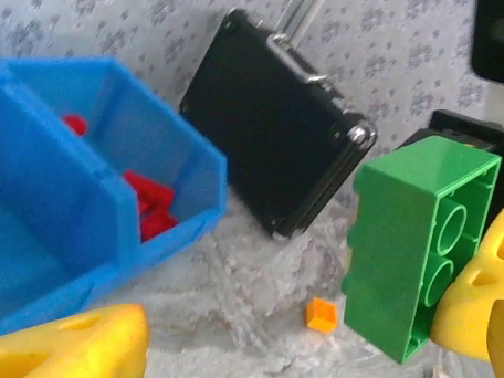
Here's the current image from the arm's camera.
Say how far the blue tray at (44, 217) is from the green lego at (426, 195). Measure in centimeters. 42.7 centimeters
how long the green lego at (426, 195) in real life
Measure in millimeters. 56 millimeters
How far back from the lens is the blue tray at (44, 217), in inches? 16.2 inches
